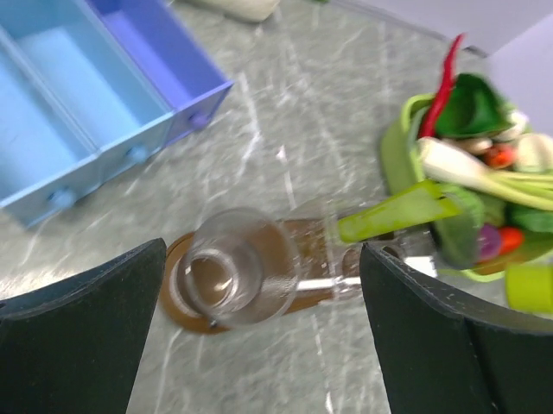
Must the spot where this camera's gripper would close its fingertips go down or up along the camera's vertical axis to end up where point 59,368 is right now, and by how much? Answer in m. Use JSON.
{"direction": "down", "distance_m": 0.019}

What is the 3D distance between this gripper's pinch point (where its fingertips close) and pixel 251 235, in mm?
119

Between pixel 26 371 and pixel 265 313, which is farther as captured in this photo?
pixel 265 313

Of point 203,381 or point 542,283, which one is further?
point 203,381

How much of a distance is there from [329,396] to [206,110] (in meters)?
0.34

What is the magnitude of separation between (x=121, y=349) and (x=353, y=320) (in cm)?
35.6

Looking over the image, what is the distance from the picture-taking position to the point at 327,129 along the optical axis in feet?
1.62

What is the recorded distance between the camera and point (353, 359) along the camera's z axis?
0.40 metres

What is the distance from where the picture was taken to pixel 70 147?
313 mm

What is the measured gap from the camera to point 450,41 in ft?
2.46

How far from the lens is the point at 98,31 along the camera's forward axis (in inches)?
12.04

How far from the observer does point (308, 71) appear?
0.51 m

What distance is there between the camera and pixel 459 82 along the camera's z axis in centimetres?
48.9

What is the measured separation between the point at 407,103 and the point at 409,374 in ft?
1.47

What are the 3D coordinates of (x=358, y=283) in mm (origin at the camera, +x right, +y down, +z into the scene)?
(76, 68, 310)

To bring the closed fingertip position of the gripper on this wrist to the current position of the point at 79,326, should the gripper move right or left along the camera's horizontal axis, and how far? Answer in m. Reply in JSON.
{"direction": "left", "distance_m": 0.044}

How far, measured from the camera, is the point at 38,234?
0.974ft

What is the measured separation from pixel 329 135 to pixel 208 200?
214mm

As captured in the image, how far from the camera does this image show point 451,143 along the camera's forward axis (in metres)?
0.51

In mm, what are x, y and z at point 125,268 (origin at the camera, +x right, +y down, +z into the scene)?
(-49, 19, 110)

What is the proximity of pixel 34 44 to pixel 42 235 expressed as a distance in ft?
0.64

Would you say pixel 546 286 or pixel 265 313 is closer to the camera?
pixel 546 286

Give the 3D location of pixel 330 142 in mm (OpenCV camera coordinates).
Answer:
(79, -96, 488)

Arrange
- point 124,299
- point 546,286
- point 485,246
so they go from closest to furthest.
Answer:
point 124,299
point 546,286
point 485,246

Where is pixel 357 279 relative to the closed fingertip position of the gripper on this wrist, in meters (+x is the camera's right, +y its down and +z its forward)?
(0.081, 0.048, 0.162)

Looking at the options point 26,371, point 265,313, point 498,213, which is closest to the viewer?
point 26,371

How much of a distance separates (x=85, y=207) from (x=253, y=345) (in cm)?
21.7
